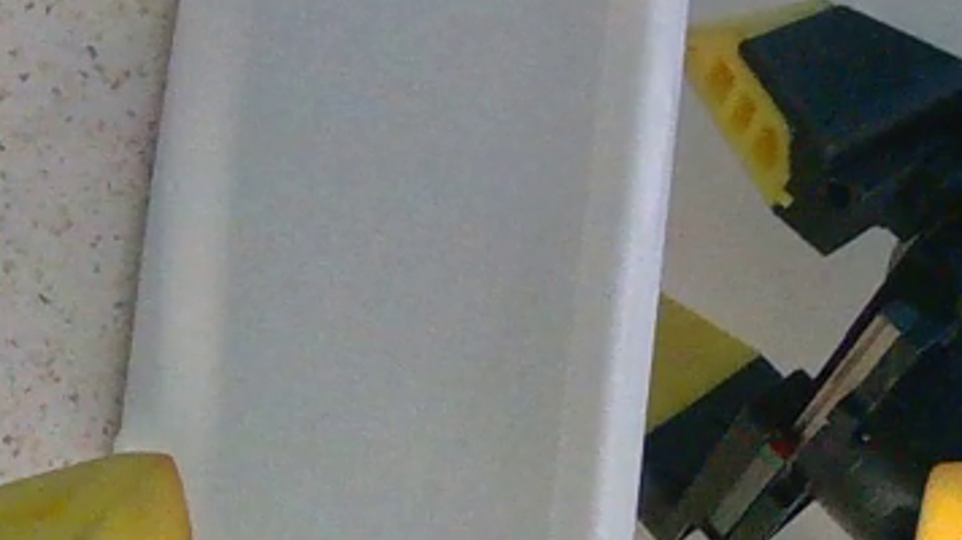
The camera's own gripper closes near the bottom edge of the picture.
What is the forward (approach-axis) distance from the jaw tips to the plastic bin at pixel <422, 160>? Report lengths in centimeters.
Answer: 13.6
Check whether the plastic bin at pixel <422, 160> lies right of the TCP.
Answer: No.
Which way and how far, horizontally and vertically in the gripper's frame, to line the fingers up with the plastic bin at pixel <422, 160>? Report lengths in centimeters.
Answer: 2.8 left, 3.9 down
